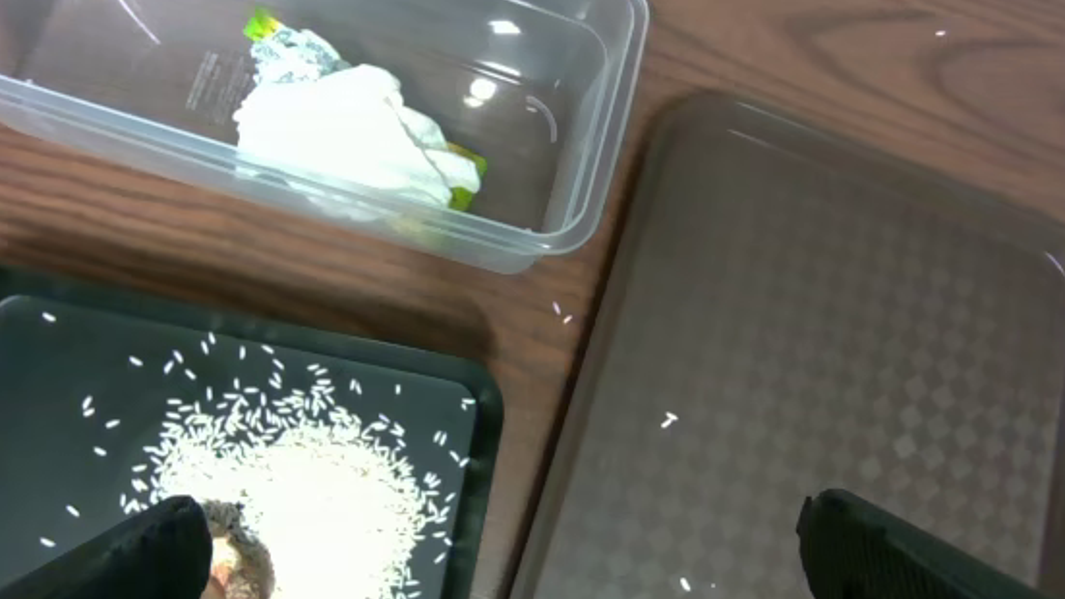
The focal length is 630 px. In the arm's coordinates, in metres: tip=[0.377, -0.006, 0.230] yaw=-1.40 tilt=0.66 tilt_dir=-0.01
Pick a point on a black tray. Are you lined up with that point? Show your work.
Black tray: at (10, 341)
Where the gripper would land if it went straight down: (440, 456)
Offset right in the picture ≈ -0.216 m
Offset up in the picture ≈ 0.054 m
Picture right, in the arm's axes = (cos(yaw), sin(yaw)) = (cos(-1.40), sin(-1.40)) = (0.170, -0.985)
Picture up, in the arm's axes = (-sin(yaw), cos(yaw)) = (0.985, 0.170)
Move = offset right × picture right + offset up × picture up = -0.216 × (0.170, -0.985) + 0.054 × (0.985, 0.170) = (0.016, 0.222) m
Goal = tip + move = (0.377, -0.006) + (0.016, 0.222) = (0.393, 0.216) m
Distance to move = √(0.016² + 0.222²) = 0.223 m
Lined up (within 0.02 m)? 0.223 ≥ 0.02, so no
